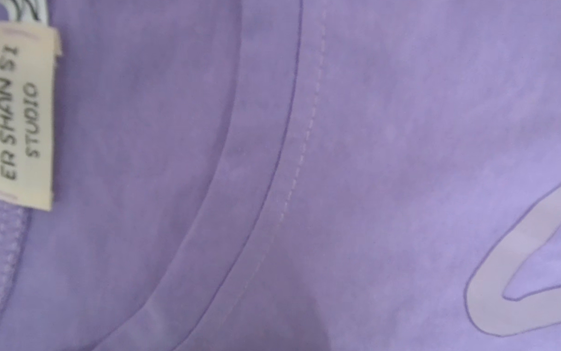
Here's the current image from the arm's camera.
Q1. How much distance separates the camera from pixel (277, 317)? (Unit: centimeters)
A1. Approximately 9.1 centimeters.

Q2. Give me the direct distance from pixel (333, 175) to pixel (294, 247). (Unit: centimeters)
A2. Roughly 2.2 centimeters.

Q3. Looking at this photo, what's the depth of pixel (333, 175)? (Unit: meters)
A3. The depth is 0.086 meters.

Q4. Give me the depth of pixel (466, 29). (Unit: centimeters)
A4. That's 8.4 centimeters.

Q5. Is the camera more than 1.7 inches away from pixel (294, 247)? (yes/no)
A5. yes

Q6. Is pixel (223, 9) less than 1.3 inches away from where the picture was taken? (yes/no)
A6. no

